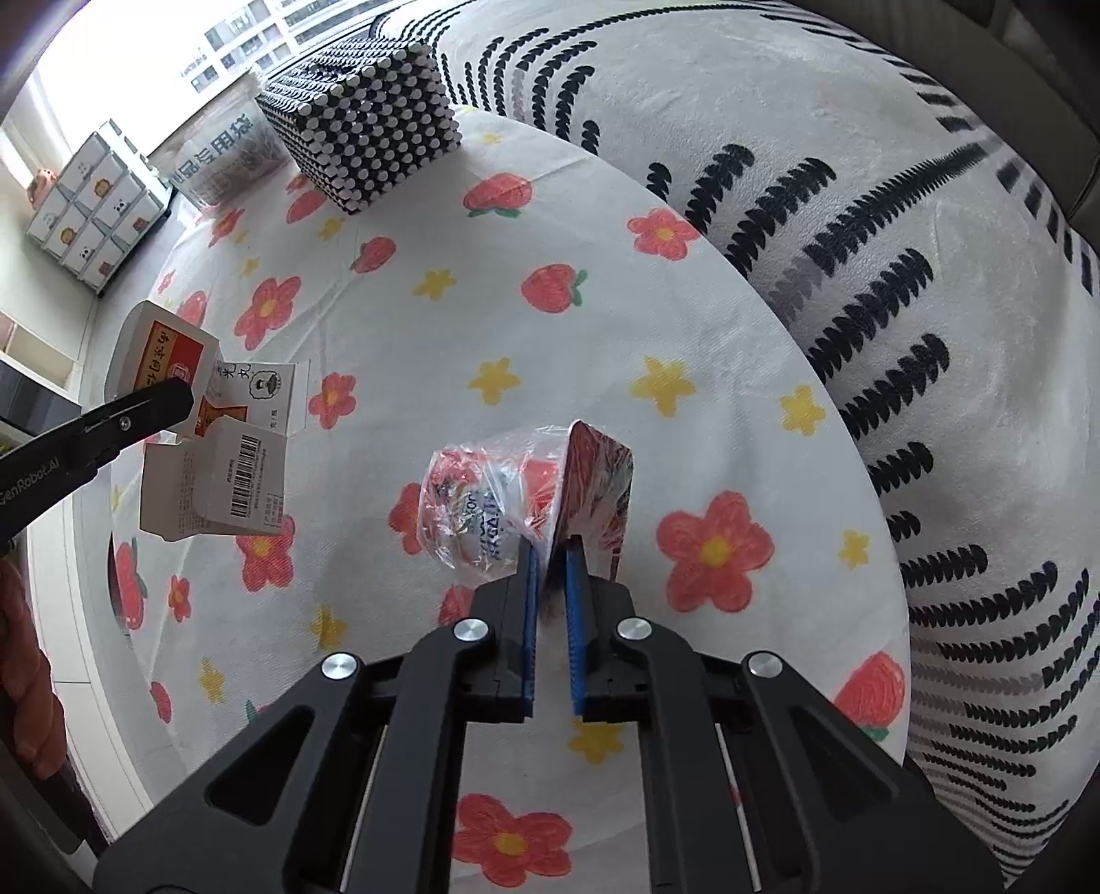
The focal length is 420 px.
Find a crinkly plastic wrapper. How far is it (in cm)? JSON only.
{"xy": [544, 485], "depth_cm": 11.8}
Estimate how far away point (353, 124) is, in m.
0.209
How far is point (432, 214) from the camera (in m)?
0.259
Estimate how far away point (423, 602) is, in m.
0.181
